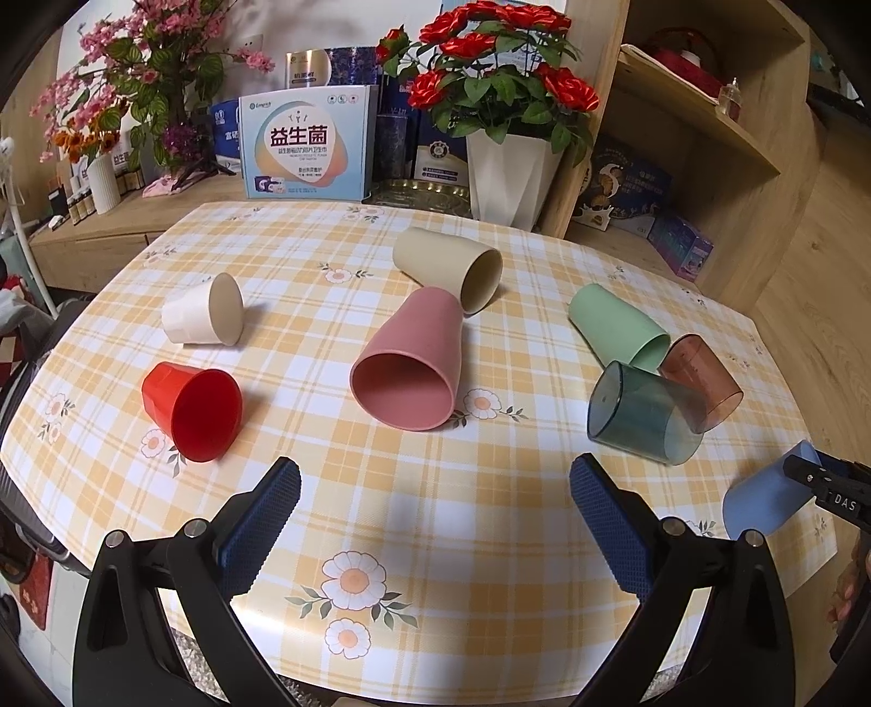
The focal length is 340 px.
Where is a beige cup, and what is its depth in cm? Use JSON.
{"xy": [461, 266], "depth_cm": 29.2}
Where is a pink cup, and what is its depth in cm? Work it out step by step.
Pixel: (406, 371)
Endpoints: (395, 427), (421, 289)
Span in pixels = √((421 − 395)² + (427 − 289)²) = 140 px
Physical span ≈ 11.1 cm
Distance = focal length × physical span ÷ span in pixels = 340 × 11.1 ÷ 140 = 27.0 cm
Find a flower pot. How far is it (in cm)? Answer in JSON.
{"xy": [509, 175], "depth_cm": 45.7}
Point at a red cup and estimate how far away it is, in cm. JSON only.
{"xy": [191, 403], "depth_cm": 17.3}
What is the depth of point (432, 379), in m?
0.254
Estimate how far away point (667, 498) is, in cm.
21.8
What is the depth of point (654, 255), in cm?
65.6
